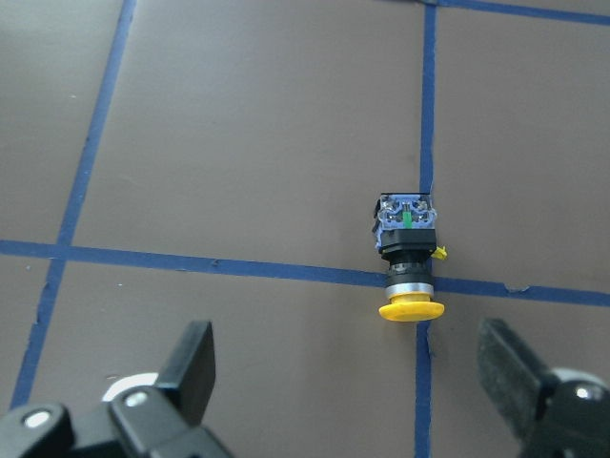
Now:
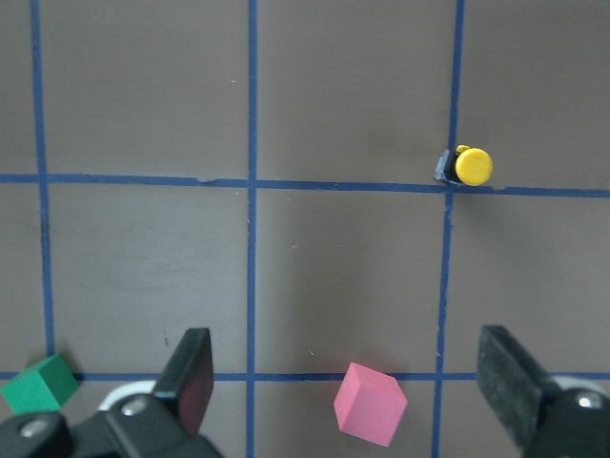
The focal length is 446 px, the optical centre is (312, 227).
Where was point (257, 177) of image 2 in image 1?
[73, 242]
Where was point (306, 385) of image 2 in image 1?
out of view
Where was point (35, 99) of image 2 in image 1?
out of view
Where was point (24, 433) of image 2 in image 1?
on the gripper
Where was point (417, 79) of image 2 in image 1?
[362, 109]
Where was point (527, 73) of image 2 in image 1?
[537, 112]
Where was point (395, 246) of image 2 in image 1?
[319, 390]
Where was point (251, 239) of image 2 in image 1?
[33, 357]
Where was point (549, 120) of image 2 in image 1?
[586, 180]
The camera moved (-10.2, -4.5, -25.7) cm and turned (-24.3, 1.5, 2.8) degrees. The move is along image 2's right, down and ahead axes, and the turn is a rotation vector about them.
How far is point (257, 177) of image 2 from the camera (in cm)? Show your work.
In image 1: (73, 242)
Lens distortion: small
With the camera's turn undone = (73, 242) rotated by (24.3, -1.5, -2.8) degrees = (35, 56)
Shift in x = 35 − 257 = -222 px
Pixels from centre = 35 − 312 = -277 px
Depth = (focal length × move right − pixels from centre × move ahead) ÷ shift = (446 × (-10.2) − (-277) × (-25.7)) ÷ (-222) = (-4549.2 − 7118.9) ÷ (-222) = -11668.1 ÷ (-222) = 52.6 cm
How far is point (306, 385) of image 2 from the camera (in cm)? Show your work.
In image 1: out of view, so can't triangulate
Depth by eye ≈ 55.6 cm
